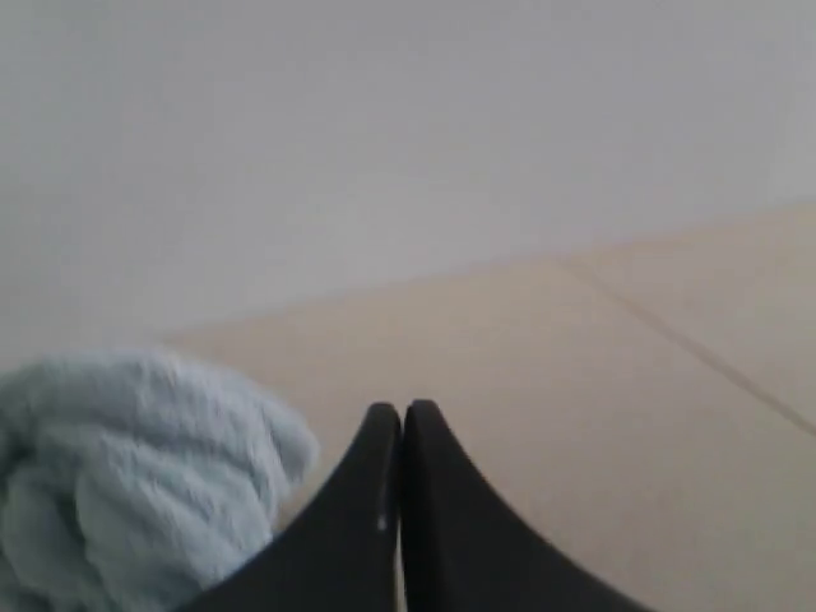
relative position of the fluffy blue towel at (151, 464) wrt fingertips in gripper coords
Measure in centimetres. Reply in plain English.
About 8.8 cm to the left, 6.7 cm down and 8.5 cm forward.

